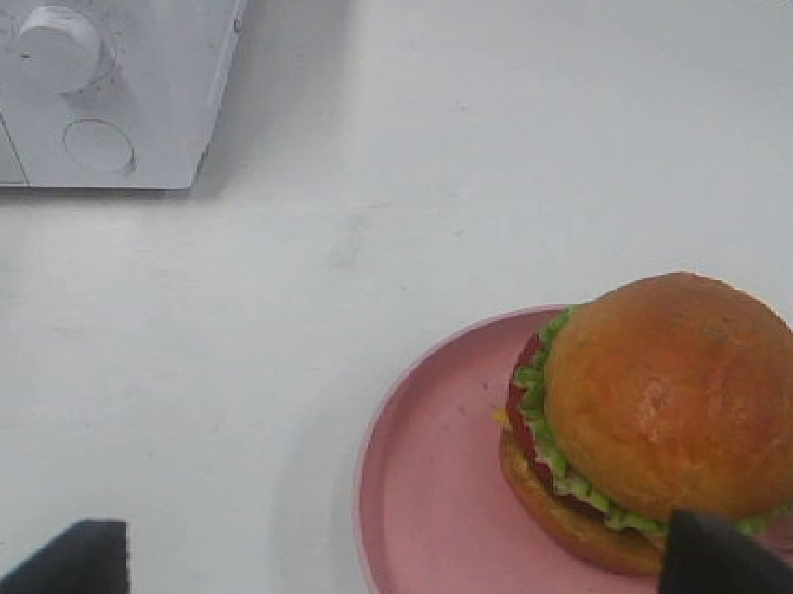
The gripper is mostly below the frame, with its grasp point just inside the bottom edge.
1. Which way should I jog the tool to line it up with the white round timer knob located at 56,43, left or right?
left
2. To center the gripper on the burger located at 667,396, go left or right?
right
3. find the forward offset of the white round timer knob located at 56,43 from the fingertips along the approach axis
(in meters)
0.358 m
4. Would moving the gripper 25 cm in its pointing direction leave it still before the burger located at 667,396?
no
